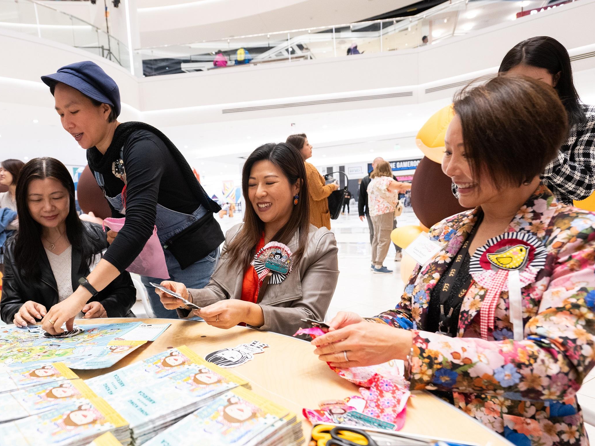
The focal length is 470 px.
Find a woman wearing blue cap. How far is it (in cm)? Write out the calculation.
Location: (134, 191)
Endpoints: (87, 63), (175, 317)
Apparent size = √((175 − 87)² + (317 − 63)²) = 269 px
Physical size ≈ 93.8 cm
Distance = focal length × physical size / apparent size = 470 × 93.8 / 269 = 163.9 cm
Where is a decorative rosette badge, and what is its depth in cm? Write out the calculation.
Location: (507, 275)
Endpoints: (488, 339), (517, 232)
Apparent size = √((517 − 488)² + (339 − 232)²) = 111 px
Physical size ≈ 23.9 cm
Distance = focal length × physical size / apparent size = 470 × 23.9 / 111 = 101.2 cm
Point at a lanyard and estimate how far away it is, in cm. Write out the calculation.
Location: (455, 286)
Endpoints: (442, 332), (480, 215)
Apparent size = √((480 − 442)² + (332 − 215)²) = 123 px
Physical size ≈ 29.0 cm
Distance = focal length × physical size / apparent size = 470 × 29.0 / 123 = 110.8 cm
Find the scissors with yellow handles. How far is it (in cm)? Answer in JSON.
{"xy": [346, 443], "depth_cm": 78.9}
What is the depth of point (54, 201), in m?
1.848
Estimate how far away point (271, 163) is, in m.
1.682
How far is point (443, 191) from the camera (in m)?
2.450
